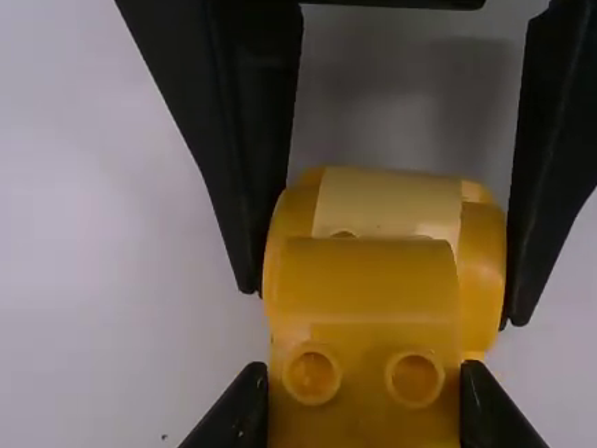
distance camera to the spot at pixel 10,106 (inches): 7
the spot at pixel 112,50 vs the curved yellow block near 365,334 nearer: curved yellow block near 365,334
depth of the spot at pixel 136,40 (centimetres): 10
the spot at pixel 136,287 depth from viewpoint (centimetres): 16
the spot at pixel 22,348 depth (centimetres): 16
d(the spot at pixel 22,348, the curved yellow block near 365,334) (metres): 0.12
